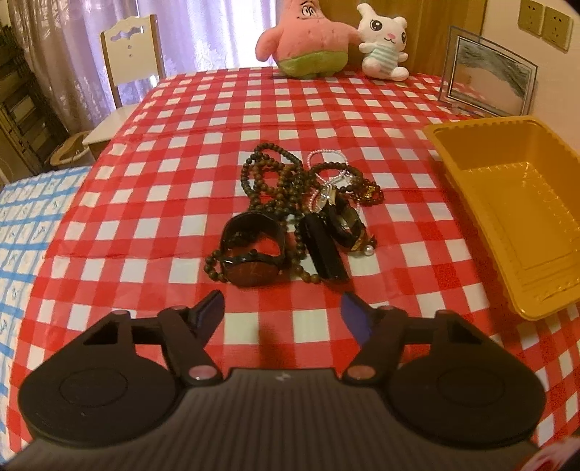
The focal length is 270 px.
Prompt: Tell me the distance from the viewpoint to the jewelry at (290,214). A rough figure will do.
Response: ~11 in

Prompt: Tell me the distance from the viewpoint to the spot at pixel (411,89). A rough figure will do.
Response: ~19 in

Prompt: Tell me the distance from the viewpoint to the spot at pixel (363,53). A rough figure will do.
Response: ~19 in

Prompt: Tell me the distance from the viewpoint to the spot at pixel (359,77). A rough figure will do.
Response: ~20 in

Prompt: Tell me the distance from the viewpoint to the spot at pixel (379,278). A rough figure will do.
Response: ~9 in

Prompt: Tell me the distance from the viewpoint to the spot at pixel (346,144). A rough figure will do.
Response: ~14 in

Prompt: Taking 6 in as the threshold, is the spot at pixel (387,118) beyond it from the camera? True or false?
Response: true

